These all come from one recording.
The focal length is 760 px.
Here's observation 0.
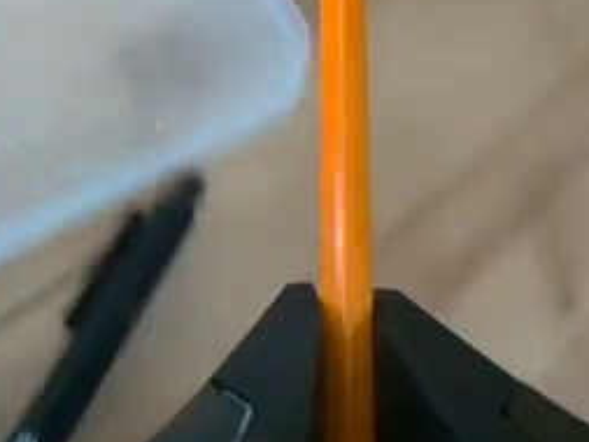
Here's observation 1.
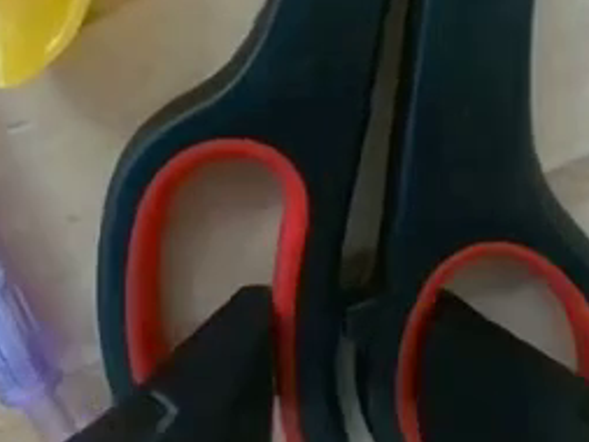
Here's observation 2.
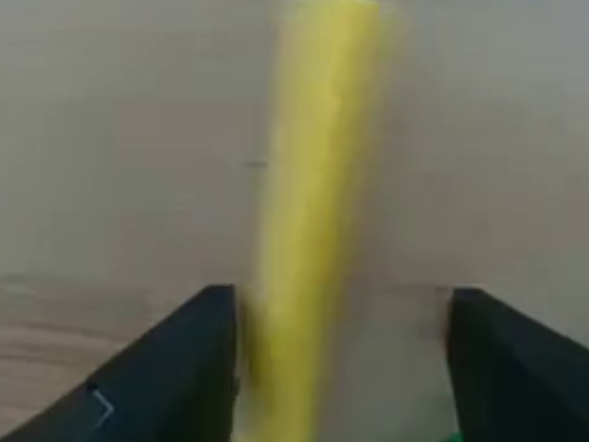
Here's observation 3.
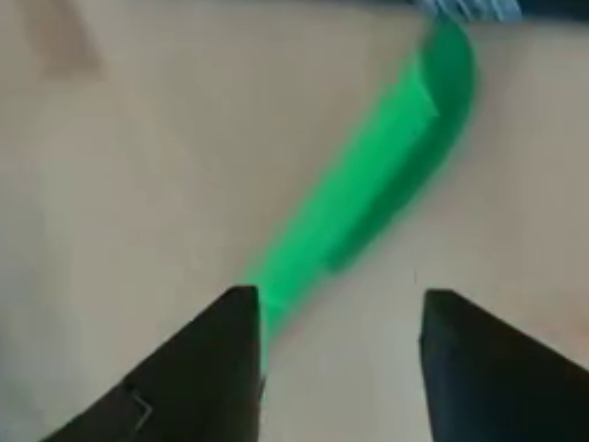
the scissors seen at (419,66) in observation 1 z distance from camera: 7.7 cm.
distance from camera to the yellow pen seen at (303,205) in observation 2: 9.9 cm.
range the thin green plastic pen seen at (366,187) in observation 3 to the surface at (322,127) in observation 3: 1.5 cm.
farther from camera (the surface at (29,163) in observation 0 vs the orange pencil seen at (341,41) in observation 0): The surface at (29,163) in observation 0.
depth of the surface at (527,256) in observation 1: 8.5 cm.
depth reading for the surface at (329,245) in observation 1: 8.6 cm.
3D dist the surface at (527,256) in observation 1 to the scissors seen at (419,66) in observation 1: 2.5 cm.
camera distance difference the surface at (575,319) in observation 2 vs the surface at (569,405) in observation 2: 4.4 cm.
